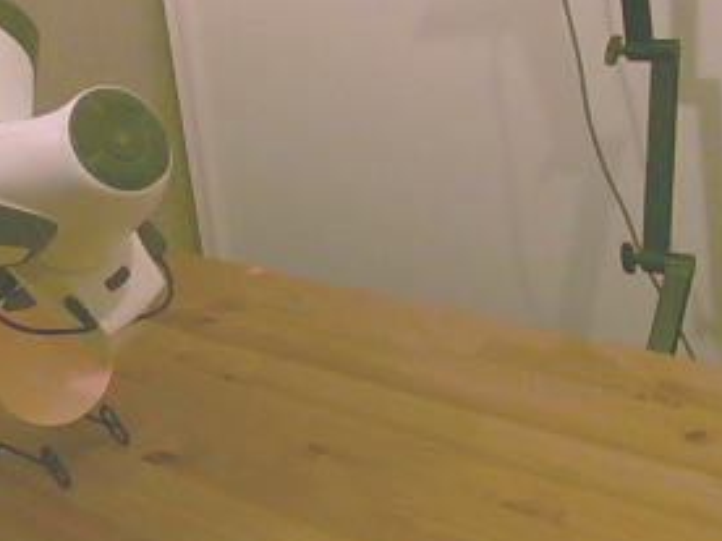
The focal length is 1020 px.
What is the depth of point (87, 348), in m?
0.788
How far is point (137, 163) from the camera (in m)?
0.614
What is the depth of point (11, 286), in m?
0.840
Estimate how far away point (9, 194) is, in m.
0.605
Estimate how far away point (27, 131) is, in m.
0.609
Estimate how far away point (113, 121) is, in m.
0.617
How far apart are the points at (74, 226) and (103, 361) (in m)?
0.180
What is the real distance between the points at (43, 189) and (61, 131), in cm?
3.6
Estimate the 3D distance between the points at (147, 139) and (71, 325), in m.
0.227
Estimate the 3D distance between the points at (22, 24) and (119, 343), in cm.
24.9
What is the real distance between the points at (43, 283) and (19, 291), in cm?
12.6
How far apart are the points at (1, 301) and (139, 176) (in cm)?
32.3
